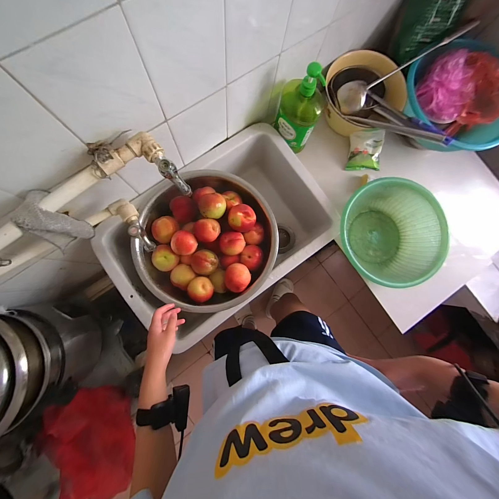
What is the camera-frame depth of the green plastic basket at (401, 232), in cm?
66.2
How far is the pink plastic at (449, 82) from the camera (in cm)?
65.5
